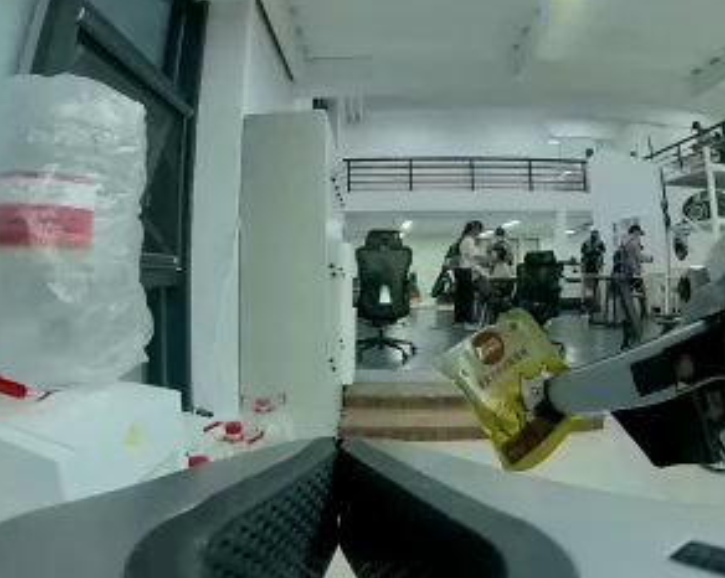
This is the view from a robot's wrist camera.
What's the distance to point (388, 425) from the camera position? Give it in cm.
It's 259.3 cm away.

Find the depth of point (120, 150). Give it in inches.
18.7 in from the camera.

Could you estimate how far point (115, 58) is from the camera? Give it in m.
It's roughly 1.081 m from the lens.

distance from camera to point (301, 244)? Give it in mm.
Around 1756 mm.

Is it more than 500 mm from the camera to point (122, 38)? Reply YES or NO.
YES

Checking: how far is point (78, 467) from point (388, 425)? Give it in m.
approx 2.408 m

